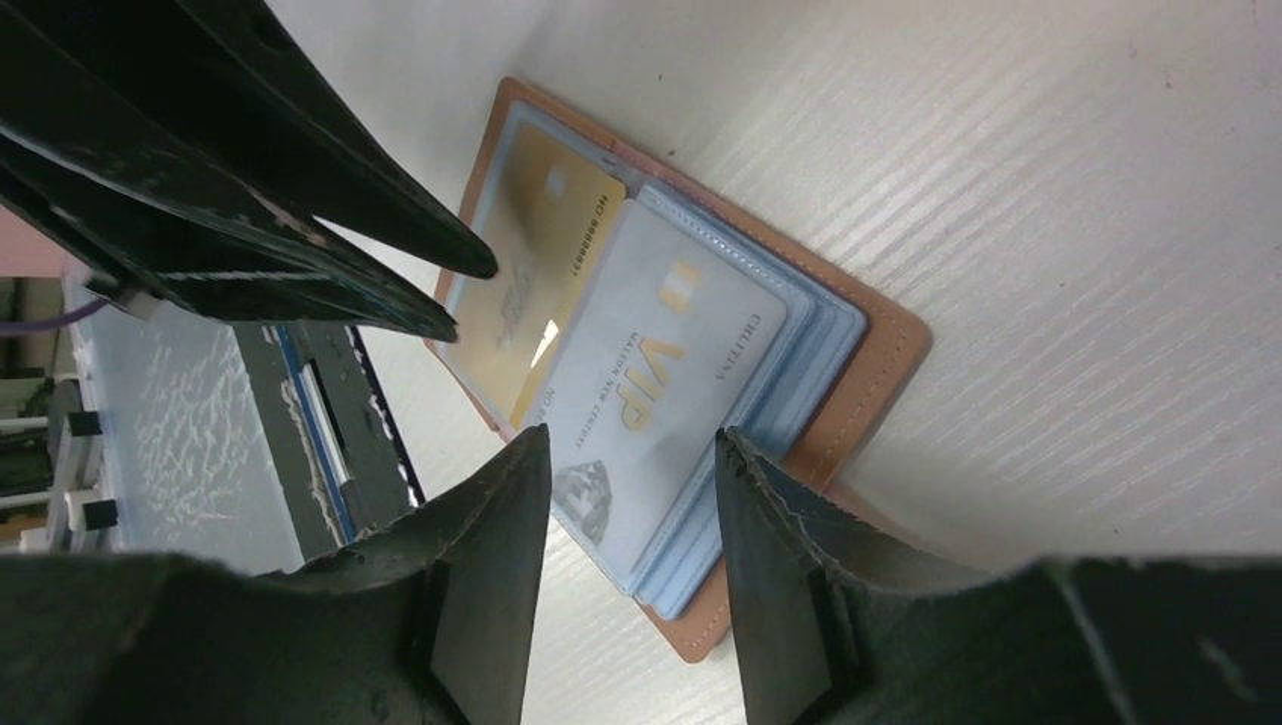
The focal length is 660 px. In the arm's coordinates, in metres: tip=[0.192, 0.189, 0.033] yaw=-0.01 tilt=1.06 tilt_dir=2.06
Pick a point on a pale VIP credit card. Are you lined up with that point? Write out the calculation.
Pale VIP credit card: pixel (675, 325)
Going straight down, the gripper lands at: (685, 429)
Gap right in the picture ~ -0.003 m
Gap up in the picture ~ 0.026 m
Picture right, in the arm's axes = (cos(yaw), sin(yaw)) = (cos(-0.01), sin(-0.01)) = (1.000, -0.010)
Picture up, in the arm's axes = (-sin(yaw), cos(yaw)) = (0.010, 1.000)
Move = gap right * picture right + gap up * picture up = -0.003 * (1.000, -0.010) + 0.026 * (0.010, 1.000) = (-0.003, 0.026) m
New position = tip + move = (0.192, 0.189) + (-0.003, 0.026) = (0.189, 0.215) m
Distance to move = sqrt((-0.003)**2 + 0.026**2) = 0.026 m
Lined up (within 0.02 m)? 0.026 >= 0.02, so no
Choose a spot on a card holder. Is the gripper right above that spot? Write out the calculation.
Card holder: pixel (826, 422)
Going straight down, the gripper lands at: (685, 429)
Gap right in the picture ~ 0.035 m
Gap up in the picture ~ 0.003 m
Picture right, in the arm's axes = (cos(yaw), sin(yaw)) = (cos(-0.01), sin(-0.01)) = (1.000, -0.010)
Picture up, in the arm's axes = (-sin(yaw), cos(yaw)) = (0.010, 1.000)
Move = gap right * picture right + gap up * picture up = 0.035 * (1.000, -0.010) + 0.003 * (0.010, 1.000) = (0.035, 0.003) m
New position = tip + move = (0.192, 0.189) + (0.035, 0.003) = (0.227, 0.192) m
Distance to move = sqrt(0.035**2 + 0.003**2) = 0.035 m
Lined up (within 0.02 m)? 0.035 >= 0.02, so no
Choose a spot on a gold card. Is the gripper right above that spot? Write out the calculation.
Gold card: pixel (549, 203)
Going straight down, the gripper lands at: (685, 429)
Gap right in the picture ~ -0.051 m
Gap up in the picture ~ 0.064 m
Picture right, in the arm's axes = (cos(yaw), sin(yaw)) = (cos(-0.01), sin(-0.01)) = (1.000, -0.010)
Picture up, in the arm's axes = (-sin(yaw), cos(yaw)) = (0.010, 1.000)
Move = gap right * picture right + gap up * picture up = -0.051 * (1.000, -0.010) + 0.064 * (0.010, 1.000) = (-0.050, 0.065) m
New position = tip + move = (0.192, 0.189) + (-0.050, 0.065) = (0.142, 0.254) m
Distance to move = sqrt((-0.050)**2 + 0.065**2) = 0.082 m
Lined up (within 0.02 m)? 0.082 >= 0.02, so no
